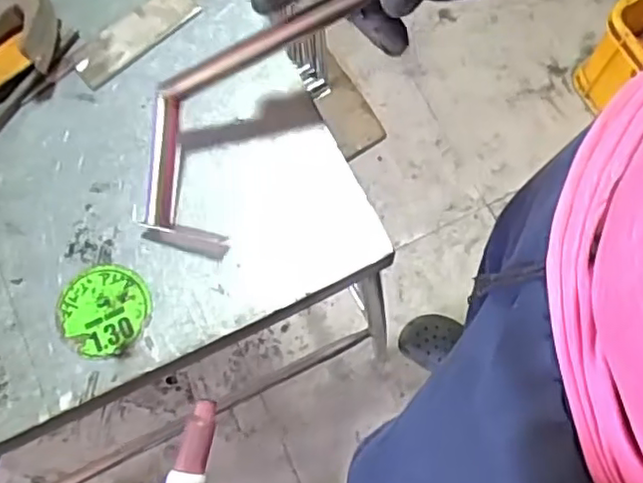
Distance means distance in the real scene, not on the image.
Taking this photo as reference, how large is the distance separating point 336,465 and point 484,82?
2.983ft

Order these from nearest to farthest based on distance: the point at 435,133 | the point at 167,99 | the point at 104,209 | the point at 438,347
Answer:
the point at 167,99 < the point at 104,209 < the point at 438,347 < the point at 435,133

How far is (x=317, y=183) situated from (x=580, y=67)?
1213 millimetres

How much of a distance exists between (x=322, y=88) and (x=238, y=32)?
17.60 inches

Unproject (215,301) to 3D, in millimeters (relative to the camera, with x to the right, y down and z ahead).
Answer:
(-77, 44, 482)

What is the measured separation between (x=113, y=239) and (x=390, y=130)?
1.04m

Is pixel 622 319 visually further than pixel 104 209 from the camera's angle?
No

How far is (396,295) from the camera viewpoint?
4.484ft

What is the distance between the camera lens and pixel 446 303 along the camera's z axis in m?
1.37

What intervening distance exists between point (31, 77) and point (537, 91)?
4.035 ft

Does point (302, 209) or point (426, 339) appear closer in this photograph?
point (302, 209)

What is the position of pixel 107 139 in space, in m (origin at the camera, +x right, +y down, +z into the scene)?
(-0.167, -0.080, 0.524)

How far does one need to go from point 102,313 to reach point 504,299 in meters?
0.29

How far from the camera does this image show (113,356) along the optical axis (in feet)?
1.57

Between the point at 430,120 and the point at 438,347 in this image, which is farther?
the point at 430,120

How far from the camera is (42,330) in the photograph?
485mm

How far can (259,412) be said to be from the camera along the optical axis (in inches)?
50.96

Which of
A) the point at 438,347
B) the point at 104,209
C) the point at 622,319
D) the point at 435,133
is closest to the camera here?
the point at 622,319

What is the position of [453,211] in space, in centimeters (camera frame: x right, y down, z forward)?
(29.3, -6.6, 142.0)

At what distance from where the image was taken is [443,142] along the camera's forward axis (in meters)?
1.44

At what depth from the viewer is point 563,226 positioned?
0.41 meters

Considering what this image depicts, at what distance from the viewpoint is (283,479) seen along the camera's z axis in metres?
1.36

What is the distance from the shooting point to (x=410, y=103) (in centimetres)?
147.3
